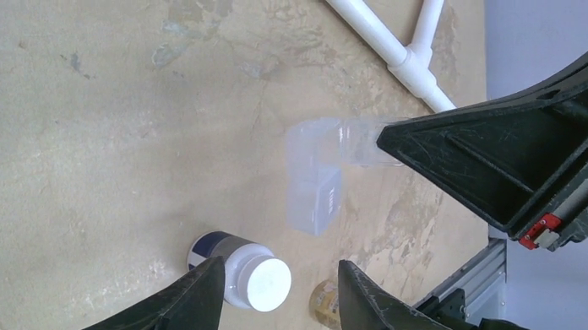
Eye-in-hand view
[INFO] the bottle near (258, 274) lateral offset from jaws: left: 2.1cm
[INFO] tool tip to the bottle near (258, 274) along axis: 5.1cm
